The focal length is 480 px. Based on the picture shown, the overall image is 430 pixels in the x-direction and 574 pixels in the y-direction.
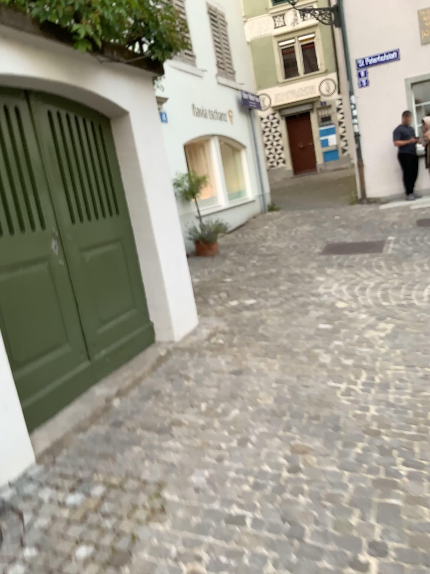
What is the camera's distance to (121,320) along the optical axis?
362 centimetres

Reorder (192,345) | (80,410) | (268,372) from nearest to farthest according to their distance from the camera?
(80,410), (268,372), (192,345)

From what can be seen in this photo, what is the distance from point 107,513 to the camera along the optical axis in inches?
79.7

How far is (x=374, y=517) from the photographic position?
1864 mm

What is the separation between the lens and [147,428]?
266cm

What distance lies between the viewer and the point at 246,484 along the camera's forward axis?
2.13 meters

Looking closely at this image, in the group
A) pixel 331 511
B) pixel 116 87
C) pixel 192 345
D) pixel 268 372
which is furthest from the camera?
pixel 192 345

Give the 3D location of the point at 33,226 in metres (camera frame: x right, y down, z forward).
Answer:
(-1.08, -0.35, 2.87)

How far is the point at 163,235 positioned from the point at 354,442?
2185mm

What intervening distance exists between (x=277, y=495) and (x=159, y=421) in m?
0.90

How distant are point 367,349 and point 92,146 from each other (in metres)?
2.43

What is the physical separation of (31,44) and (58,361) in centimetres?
182

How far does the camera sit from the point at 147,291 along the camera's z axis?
3.86m

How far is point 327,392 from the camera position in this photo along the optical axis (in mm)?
2857

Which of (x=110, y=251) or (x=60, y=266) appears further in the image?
(x=110, y=251)

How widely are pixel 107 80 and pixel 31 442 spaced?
7.82 feet

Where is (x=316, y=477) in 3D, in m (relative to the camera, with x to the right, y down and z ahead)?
(0.44, 0.84, 2.12)

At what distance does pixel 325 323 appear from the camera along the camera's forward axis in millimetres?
4020

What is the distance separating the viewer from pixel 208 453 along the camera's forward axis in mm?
2383

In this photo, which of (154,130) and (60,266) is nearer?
(60,266)

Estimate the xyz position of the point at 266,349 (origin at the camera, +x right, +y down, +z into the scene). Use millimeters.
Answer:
(376, 478, 3588)

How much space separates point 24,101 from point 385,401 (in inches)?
107

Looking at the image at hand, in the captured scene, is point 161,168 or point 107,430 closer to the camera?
point 107,430
